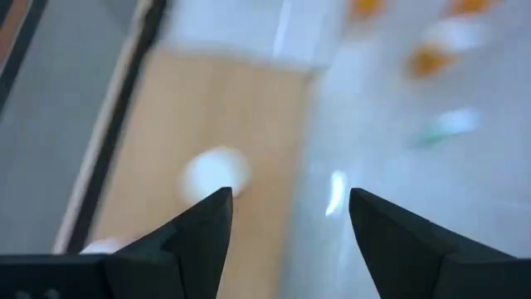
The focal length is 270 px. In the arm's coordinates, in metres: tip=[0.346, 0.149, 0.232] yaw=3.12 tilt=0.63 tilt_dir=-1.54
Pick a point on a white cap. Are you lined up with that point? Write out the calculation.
White cap: pixel (216, 174)
Spot straight below the gripper: (285, 218)
Offset right in the picture ≈ -0.062 m
Offset up in the picture ≈ 0.036 m
Picture right, in the arm's axes = (cos(yaw), sin(yaw)) = (cos(3.12), sin(3.12)) = (-1.000, 0.022)
Picture up, in the arm's axes = (-sin(yaw), cos(yaw)) = (-0.022, -1.000)
Move = offset right × picture right + offset up × picture up = -0.062 × (-1.000, 0.022) + 0.036 × (-0.022, -1.000) = (0.061, -0.037) m
New position = tip + move = (0.346, 0.149) + (0.061, -0.037) = (0.407, 0.112) m
Length of the move = √(0.061² + (-0.037)²) = 0.071 m
Lined up (within 0.02 m)? 0.071 ≥ 0.02, so no
